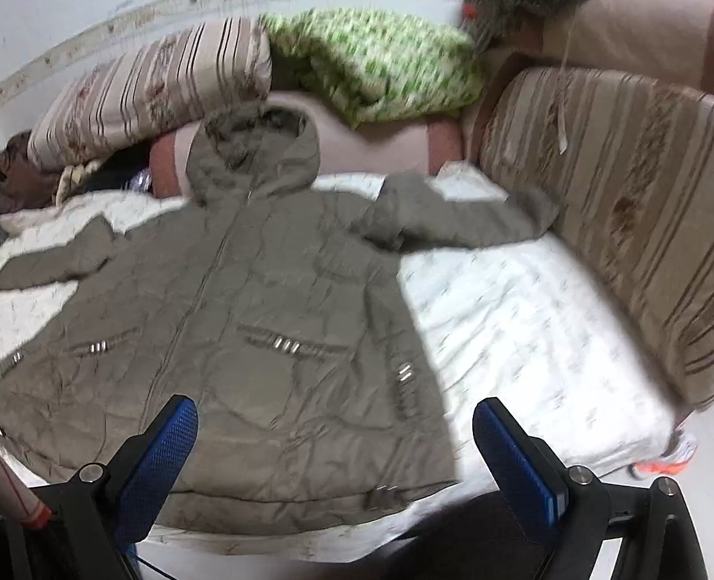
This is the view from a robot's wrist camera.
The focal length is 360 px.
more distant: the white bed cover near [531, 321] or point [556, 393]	the white bed cover near [531, 321]
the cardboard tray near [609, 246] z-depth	cardboard tray not found
